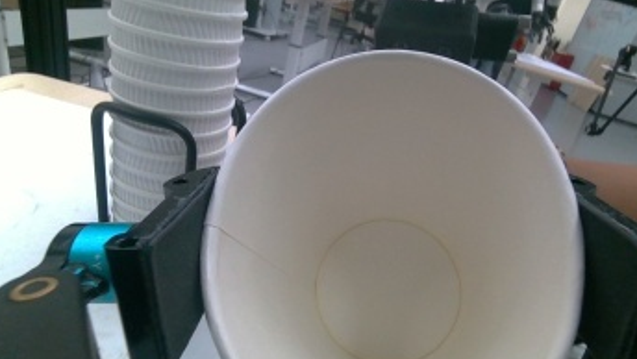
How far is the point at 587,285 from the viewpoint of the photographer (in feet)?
0.244

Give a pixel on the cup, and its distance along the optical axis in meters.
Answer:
(389, 195), 0.106 meters

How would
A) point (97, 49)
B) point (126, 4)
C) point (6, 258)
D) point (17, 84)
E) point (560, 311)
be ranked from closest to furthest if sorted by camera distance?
point (560, 311) → point (126, 4) → point (6, 258) → point (17, 84) → point (97, 49)

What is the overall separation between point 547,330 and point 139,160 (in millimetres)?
245

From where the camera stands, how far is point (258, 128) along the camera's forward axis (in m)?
0.092

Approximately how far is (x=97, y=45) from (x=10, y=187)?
274.4 centimetres

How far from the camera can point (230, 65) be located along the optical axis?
254 millimetres

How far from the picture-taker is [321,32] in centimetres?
333.7

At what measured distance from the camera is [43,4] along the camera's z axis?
1153 millimetres

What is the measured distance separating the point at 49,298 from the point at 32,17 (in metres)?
1.416

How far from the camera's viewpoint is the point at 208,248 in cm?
8.5

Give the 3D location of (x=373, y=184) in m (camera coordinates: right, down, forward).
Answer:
(0.014, 0.001, 0.105)

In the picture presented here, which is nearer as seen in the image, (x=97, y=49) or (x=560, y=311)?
(x=560, y=311)

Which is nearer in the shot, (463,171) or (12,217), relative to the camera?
(463,171)

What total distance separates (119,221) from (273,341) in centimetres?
23.8

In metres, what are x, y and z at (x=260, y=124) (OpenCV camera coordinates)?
(-0.013, -0.012, 0.092)

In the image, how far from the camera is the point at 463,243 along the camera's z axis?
3.89 inches

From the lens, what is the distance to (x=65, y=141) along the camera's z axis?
1.473 feet
